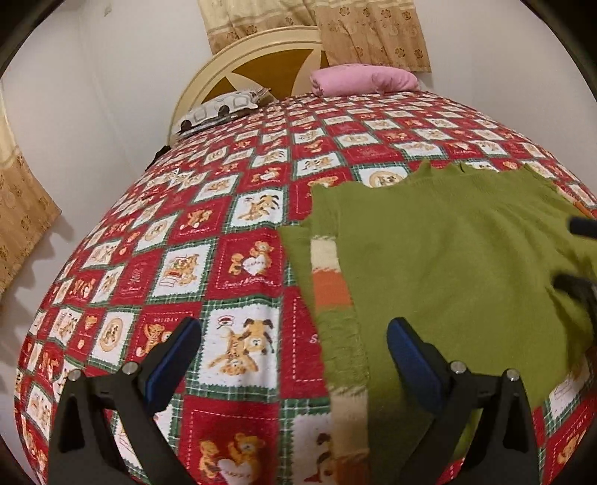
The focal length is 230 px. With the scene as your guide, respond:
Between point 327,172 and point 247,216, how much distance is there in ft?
0.471

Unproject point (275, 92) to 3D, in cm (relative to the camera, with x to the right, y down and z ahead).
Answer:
(-11.7, -111.9, 128.8)

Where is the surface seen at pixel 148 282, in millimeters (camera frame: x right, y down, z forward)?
(-197, 40, 265)

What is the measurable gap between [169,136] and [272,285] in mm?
1866

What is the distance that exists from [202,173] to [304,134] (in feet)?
0.905

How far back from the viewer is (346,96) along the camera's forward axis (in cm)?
89.1

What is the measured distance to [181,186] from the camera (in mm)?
496

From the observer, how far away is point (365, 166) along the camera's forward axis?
32.8 centimetres

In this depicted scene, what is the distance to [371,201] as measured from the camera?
240 millimetres

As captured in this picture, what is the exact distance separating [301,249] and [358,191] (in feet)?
0.350

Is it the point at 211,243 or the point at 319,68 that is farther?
the point at 319,68

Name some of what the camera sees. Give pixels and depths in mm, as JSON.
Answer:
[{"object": "pink pillow", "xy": [362, 78], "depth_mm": 844}, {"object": "patterned pillow", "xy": [220, 110], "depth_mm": 1083}, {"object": "striped sleeve", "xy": [328, 283], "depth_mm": 172}, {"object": "headboard", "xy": [261, 63], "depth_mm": 1132}]

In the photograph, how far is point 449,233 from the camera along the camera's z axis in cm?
17.8

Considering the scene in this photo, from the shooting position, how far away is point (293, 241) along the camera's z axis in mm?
230

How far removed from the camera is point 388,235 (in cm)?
19.4

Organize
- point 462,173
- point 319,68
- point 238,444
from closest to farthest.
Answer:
point 238,444 → point 462,173 → point 319,68

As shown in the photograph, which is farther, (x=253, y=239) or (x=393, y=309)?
(x=253, y=239)

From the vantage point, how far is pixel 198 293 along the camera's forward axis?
0.228 m
